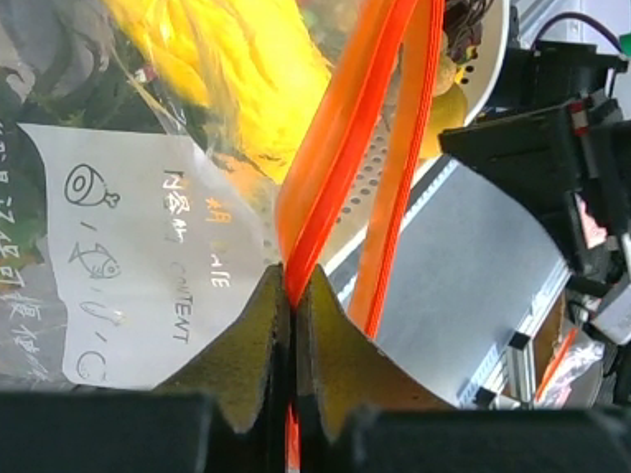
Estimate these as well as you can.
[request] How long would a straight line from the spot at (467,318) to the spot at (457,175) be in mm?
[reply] 215 millimeters.
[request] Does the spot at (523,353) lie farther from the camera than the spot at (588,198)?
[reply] Yes.
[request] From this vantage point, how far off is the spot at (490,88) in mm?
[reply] 531 millimeters.
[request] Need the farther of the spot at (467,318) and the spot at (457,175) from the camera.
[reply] The spot at (467,318).
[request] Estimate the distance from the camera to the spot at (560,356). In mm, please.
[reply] 1558 millimeters.
